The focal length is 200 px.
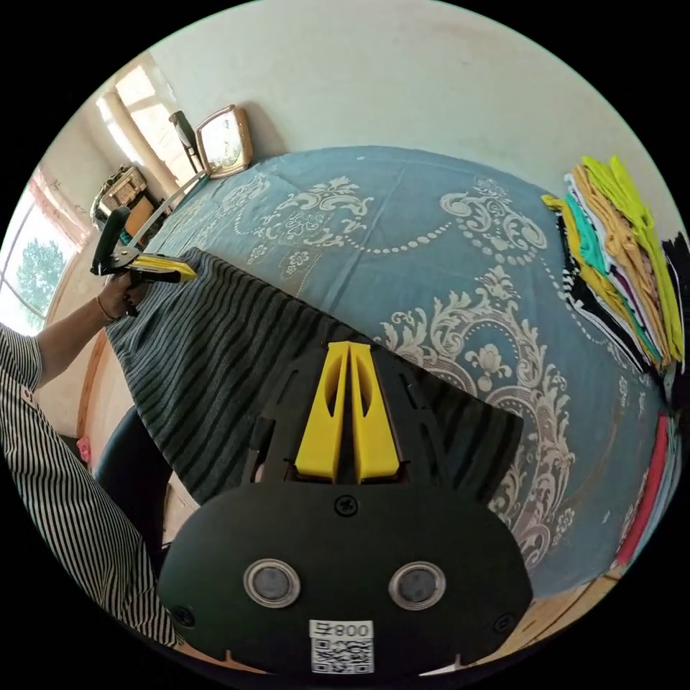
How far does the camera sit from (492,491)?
15.3 cm

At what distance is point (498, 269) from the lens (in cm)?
25.3

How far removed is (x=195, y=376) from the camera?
0.790 feet

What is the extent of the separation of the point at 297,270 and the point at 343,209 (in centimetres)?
18.5

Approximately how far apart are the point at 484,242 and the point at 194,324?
52.3 centimetres

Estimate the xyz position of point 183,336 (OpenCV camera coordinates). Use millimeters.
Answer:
(-282, -24, 279)

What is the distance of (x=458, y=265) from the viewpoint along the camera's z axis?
0.27 metres

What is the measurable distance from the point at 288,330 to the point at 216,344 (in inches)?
4.61

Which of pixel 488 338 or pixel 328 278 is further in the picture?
pixel 328 278

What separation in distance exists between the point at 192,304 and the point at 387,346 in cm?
35.5

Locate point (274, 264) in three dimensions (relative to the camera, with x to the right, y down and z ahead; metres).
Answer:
(-0.136, -0.160, 0.342)

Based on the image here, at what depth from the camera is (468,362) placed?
21.9 cm

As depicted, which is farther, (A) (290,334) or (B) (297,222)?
(B) (297,222)

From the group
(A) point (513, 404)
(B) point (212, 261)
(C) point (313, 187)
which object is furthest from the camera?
(C) point (313, 187)

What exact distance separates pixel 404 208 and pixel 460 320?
0.878ft

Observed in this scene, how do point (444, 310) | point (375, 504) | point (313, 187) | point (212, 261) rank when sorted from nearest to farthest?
point (375, 504) → point (444, 310) → point (212, 261) → point (313, 187)

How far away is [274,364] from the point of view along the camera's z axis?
0.24 metres

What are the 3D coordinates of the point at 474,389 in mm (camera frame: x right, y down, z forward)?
(151, 47, 207)

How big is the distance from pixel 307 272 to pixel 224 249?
0.28 meters

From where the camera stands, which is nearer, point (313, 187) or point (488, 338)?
point (488, 338)

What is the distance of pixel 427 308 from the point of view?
254 mm

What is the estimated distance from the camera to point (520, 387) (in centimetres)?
19.2

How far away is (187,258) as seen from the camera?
1.219ft
